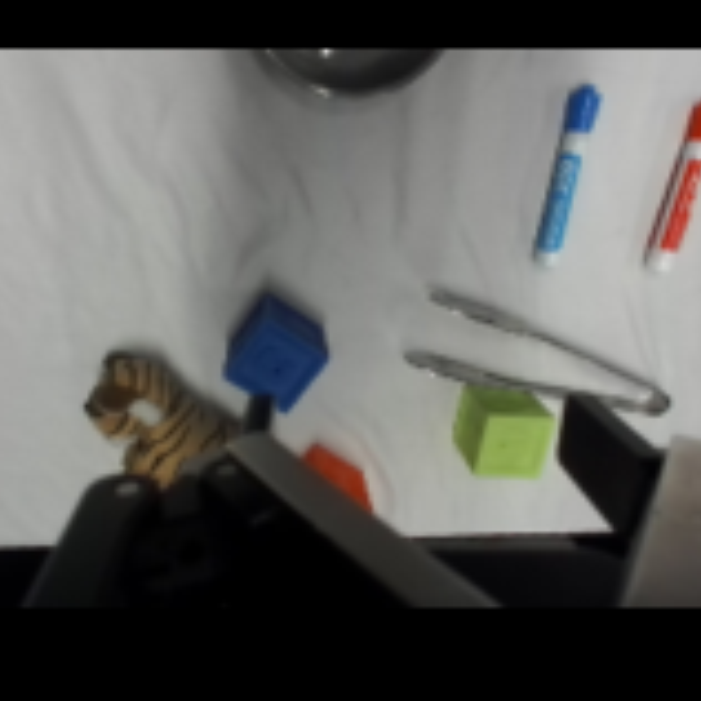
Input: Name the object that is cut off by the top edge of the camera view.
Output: A shiny metal bowl
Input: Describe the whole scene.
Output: A gripper reaches over a white cloth where several small objects are spread out. There are blue and green blocks, a partly hidden red object, a toy tiger, metal tongs, and a blue and a red marker. Part of a shiny metal bowl shows at the top.
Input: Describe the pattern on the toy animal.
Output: It has dark stripes over a tan-orange body.
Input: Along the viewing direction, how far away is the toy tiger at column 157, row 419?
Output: 0.423 metres
